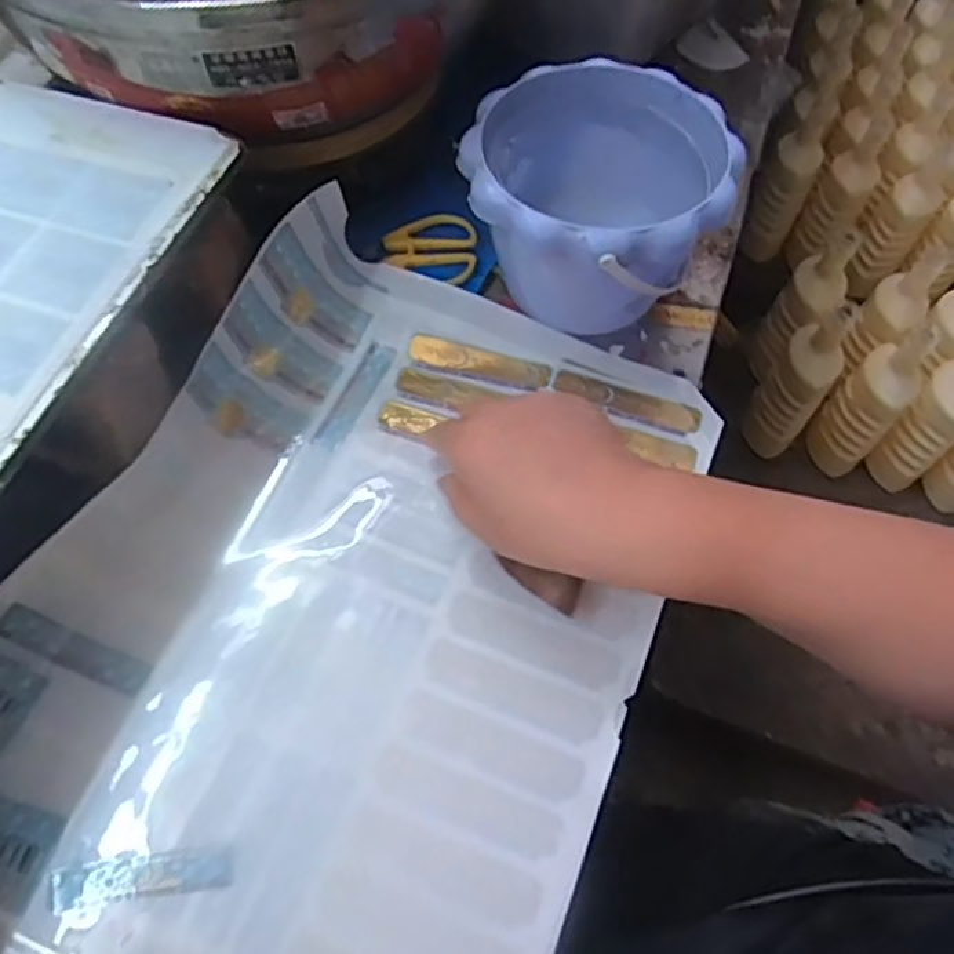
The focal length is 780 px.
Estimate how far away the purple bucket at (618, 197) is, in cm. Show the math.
Edge pixels: (456, 167), (746, 167)
Actual size: about 18.1 cm
Apparent size = 746 - 456 = 290 px
Depth = focal length * actual size / apparent size = 780 * 18.1 / 290 = 48.7 cm
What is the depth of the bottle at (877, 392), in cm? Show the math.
Edge pixels: (932, 330), (814, 464)
Actual size: about 22.6 cm
Apparent size = sqrt((932 - 814)^2 + (464 - 330)^2) = 179 px
Depth = focal length * actual size / apparent size = 780 * 22.6 / 179 = 98.5 cm
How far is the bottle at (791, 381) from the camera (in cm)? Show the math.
Edge pixels: (854, 306), (751, 450)
Actual size: about 22.9 cm
Apparent size = sqrt((854 - 751)^2 + (450 - 306)^2) = 177 px
Depth = focal length * actual size / apparent size = 780 * 22.9 / 177 = 100.9 cm
